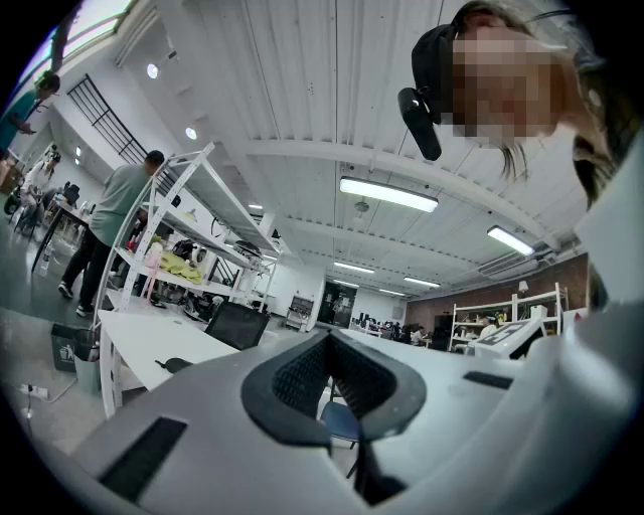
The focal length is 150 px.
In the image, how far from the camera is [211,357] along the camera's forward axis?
22.40 inches

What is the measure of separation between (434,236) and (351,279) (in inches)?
130.50

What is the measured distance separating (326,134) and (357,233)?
213.9cm

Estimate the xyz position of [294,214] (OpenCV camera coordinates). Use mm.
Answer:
(-691, -948, 3330)

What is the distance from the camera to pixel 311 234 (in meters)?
3.962

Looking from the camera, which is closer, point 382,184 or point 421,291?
point 382,184

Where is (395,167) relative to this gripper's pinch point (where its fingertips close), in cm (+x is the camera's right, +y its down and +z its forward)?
(76.0, -102.2, 131.6)

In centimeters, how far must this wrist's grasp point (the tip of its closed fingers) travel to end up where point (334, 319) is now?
582.4

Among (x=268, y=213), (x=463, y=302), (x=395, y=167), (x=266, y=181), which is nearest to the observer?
(x=395, y=167)

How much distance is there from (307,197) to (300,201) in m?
0.230

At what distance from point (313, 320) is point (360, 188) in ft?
16.363

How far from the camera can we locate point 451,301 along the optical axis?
13.411 ft

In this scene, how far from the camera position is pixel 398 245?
3170 mm

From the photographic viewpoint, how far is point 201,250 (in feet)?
12.434

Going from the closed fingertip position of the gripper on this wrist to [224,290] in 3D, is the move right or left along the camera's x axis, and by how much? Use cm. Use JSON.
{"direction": "left", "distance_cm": 108.1}

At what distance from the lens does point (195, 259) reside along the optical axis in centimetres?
369.0

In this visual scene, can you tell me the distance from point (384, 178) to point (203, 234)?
6.976ft

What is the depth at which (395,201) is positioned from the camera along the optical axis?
1662mm

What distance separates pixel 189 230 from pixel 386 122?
2251 mm

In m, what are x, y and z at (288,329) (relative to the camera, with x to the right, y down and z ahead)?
(-1.354, 2.695, 5.227)

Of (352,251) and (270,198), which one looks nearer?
(270,198)

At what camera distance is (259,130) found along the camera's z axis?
1.541 m

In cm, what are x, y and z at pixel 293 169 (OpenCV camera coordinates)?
(-47.6, -131.4, 208.3)

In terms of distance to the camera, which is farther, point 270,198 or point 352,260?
point 352,260

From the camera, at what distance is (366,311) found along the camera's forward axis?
5.442 metres

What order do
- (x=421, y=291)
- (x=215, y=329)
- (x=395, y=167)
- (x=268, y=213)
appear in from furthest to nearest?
(x=421, y=291) → (x=268, y=213) → (x=395, y=167) → (x=215, y=329)

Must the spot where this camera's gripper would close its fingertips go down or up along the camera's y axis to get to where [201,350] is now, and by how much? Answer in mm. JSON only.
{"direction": "down", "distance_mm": 434}
